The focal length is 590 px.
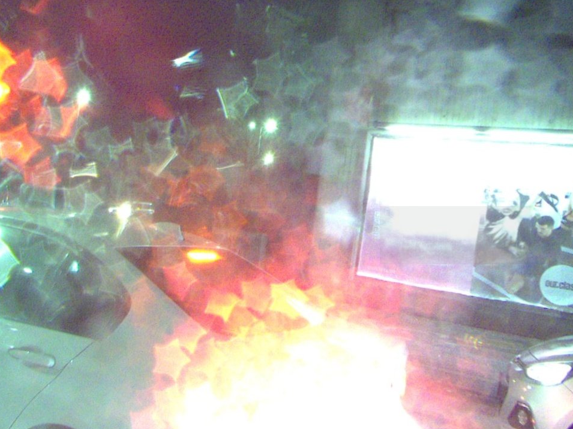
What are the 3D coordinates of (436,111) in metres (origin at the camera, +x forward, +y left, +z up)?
(10.98, -2.57, 1.74)

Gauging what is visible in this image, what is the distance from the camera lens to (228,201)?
17140mm

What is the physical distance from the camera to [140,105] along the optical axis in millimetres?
29027

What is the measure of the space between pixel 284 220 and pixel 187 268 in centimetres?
1233

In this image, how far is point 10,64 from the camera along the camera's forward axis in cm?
5718

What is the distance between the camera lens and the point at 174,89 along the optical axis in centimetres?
2923

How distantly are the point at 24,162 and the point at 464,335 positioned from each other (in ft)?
29.7

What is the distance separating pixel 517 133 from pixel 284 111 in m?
28.4

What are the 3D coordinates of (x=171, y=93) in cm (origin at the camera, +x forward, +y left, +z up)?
(3022, 601, 609)

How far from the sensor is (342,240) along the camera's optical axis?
1144cm

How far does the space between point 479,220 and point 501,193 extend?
1.78 feet

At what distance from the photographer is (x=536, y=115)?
34.2ft

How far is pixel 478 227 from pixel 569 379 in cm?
608

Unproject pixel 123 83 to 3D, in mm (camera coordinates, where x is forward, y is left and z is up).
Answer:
(27511, 7795, 6054)

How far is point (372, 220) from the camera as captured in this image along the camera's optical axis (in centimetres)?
1114

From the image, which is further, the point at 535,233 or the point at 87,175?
the point at 87,175

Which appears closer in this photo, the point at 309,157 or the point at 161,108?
the point at 309,157

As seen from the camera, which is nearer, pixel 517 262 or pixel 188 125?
pixel 517 262

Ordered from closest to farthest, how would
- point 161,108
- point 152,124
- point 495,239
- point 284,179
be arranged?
1. point 495,239
2. point 284,179
3. point 161,108
4. point 152,124

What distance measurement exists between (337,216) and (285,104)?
88.2 ft

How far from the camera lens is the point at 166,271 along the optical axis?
2.74 metres

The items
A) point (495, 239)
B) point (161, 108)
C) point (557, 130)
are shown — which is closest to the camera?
point (557, 130)

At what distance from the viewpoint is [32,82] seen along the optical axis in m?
57.8
